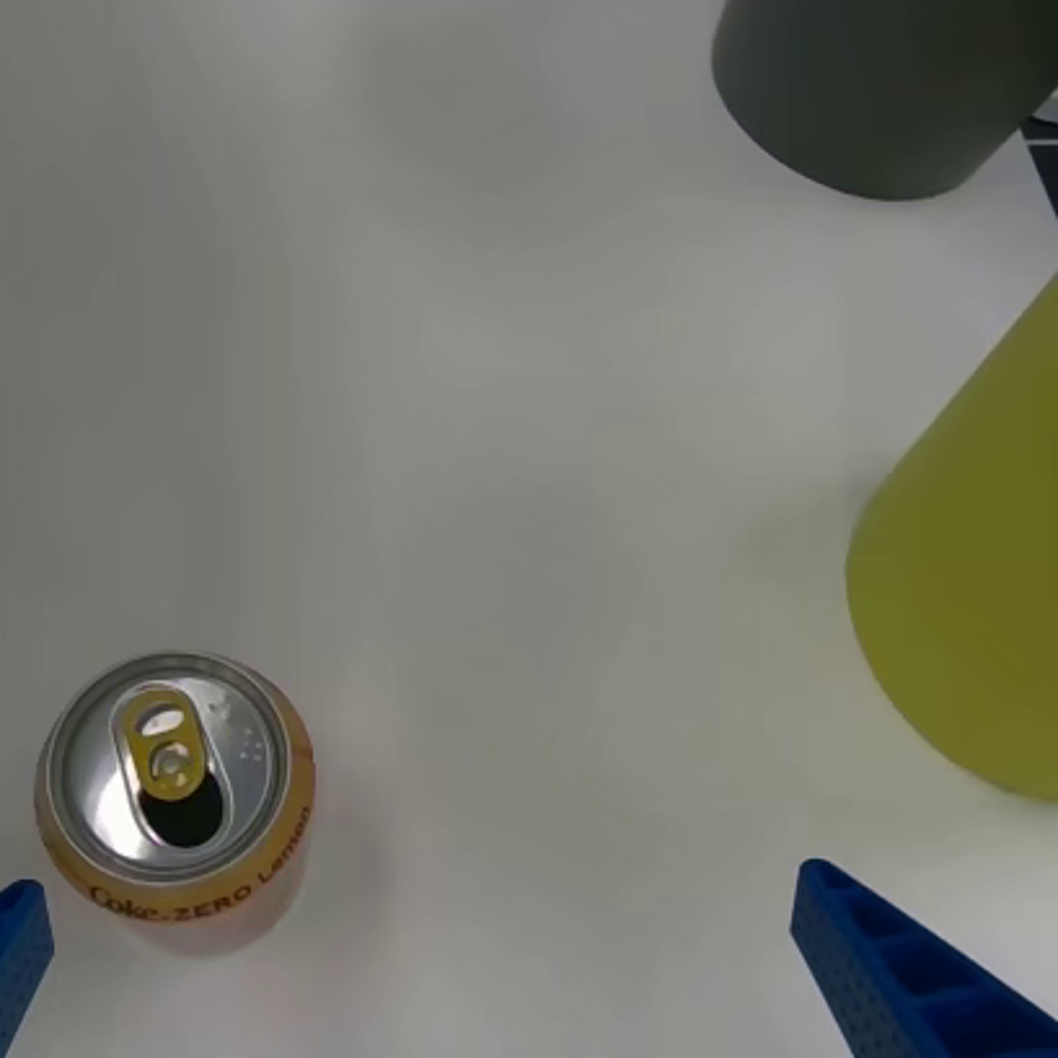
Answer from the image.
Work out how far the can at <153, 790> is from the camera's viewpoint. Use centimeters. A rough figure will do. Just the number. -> 23
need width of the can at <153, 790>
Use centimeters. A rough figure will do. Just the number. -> 6
